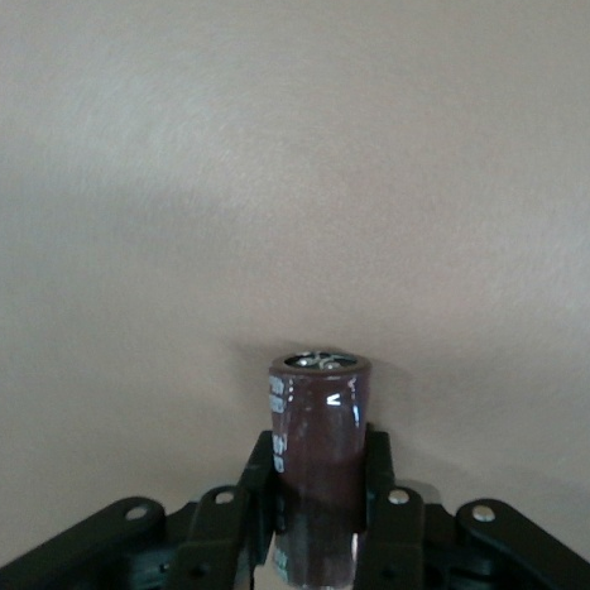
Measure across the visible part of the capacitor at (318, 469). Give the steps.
True span ≈ 2.4 cm
Endpoints: (274, 469), (363, 469)
Span in pixels = 363 − 274 = 89 px
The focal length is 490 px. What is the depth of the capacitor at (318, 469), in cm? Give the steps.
Depth = focal length × true span / span in pixels = 490 × 2.4 / 89 = 13.2 cm
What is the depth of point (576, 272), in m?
0.158
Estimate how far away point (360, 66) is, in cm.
15.4
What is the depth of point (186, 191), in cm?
15.7
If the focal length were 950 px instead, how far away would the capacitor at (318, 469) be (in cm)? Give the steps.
Depth = focal length × true span / span in pixels = 950 × 2.4 / 89 = 25.6 cm
